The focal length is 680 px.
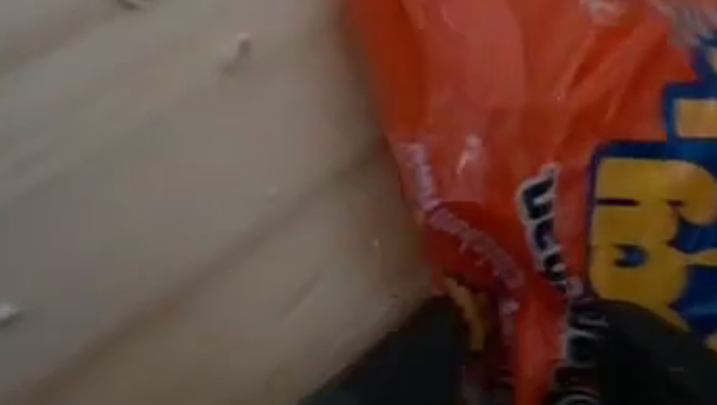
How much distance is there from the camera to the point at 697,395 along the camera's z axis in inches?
2.62

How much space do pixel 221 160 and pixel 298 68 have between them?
18 millimetres

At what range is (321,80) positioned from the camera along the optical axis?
0.10 metres

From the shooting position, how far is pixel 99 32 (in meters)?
0.09

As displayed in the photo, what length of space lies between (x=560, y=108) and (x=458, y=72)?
0.02m

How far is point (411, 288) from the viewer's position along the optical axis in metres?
0.10

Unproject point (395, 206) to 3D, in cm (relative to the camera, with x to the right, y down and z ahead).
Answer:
(0.6, 0.1, 10.3)

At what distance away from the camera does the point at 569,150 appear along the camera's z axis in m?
0.10

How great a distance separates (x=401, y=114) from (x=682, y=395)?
5.2 centimetres

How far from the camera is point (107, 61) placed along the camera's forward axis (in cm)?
9.3

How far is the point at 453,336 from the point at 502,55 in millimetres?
41

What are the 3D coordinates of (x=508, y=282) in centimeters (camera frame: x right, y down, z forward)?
(2.1, 1.1, 9.3)

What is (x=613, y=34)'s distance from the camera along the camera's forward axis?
0.10m

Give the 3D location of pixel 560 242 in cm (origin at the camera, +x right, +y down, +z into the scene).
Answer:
(2.9, 0.6, 9.3)

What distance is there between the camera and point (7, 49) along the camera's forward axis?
0.09m

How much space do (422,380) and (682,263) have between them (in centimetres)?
4.4

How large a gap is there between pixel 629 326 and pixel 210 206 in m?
0.06

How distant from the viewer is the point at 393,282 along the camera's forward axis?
3.93 inches
